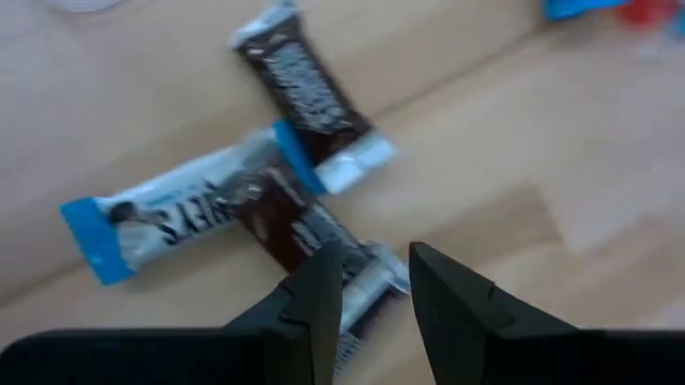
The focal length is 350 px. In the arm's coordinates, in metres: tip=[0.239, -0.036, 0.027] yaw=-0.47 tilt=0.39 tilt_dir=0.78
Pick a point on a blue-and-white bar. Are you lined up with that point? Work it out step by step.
Blue-and-white bar: at (161, 218)
Going straight down, the gripper lands at: (362, 245)
Gap right in the picture ≈ -0.075 m
Gap up in the picture ≈ 0.011 m
Picture right, in the arm's axes = (cos(yaw), sin(yaw)) = (cos(-0.47), sin(-0.47)) = (0.892, -0.453)
Picture up, in the arm's axes = (-sin(yaw), cos(yaw)) = (0.453, 0.892)
Move = gap right × picture right + gap up × picture up = -0.075 × (0.892, -0.453) + 0.011 × (0.453, 0.892) = (-0.062, 0.044) m
Goal = tip + move = (0.239, -0.036) + (-0.062, 0.044) = (0.177, 0.008) m
Length of the move = √((-0.062)² + 0.044²) = 0.076 m
Lined up (within 0.02 m)? 0.076 ≥ 0.02, so no
